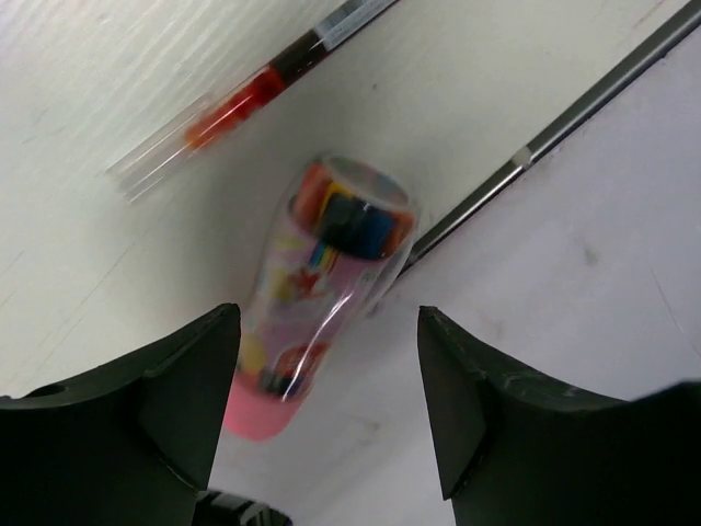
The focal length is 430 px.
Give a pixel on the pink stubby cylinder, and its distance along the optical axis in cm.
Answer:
(318, 274), 14.0 cm

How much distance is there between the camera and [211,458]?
0.395 feet

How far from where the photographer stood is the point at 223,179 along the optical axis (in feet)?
0.514

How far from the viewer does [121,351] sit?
0.622ft

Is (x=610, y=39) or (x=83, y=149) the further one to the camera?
(x=610, y=39)

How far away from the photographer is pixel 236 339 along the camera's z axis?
144 mm

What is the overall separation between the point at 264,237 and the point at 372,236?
57 millimetres

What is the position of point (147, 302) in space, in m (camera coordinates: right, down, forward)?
(-0.081, 0.015, 0.179)

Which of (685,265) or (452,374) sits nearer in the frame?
(452,374)

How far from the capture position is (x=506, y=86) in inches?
6.48

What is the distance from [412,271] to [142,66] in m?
0.135

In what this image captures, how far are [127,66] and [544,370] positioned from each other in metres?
0.290

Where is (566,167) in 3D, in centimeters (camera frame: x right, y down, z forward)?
(10.1, -4.5, 19.2)

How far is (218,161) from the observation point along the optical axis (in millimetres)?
153

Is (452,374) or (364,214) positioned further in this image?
(364,214)

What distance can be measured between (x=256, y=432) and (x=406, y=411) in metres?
0.120

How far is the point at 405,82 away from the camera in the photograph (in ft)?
0.504

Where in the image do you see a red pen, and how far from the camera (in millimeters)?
(236, 104), 140 millimeters

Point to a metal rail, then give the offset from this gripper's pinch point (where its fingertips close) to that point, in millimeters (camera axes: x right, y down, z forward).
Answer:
[559,121], offset (97, -78, 31)

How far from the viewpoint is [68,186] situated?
0.474 ft
